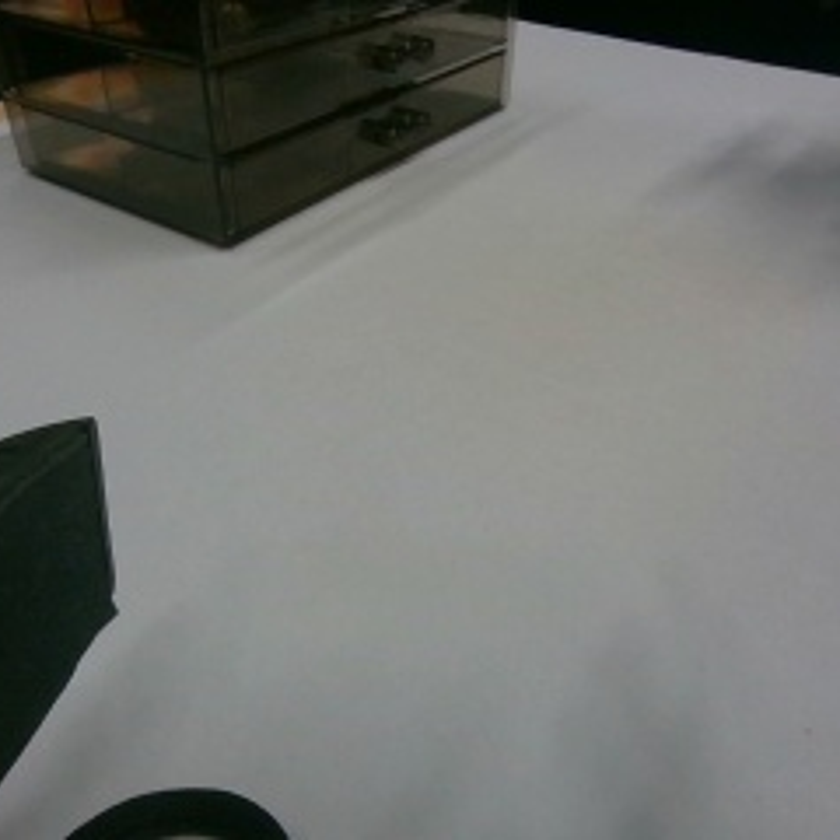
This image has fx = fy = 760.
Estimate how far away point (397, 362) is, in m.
0.24
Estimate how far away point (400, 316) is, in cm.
26.6
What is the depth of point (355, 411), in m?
0.22
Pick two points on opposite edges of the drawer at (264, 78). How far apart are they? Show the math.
Physical span ≈ 19.3 cm
Opposite edges: (3, 86), (434, 74)
Span in the image = √((434 - 3)² + (86 - 74)²) = 431 px
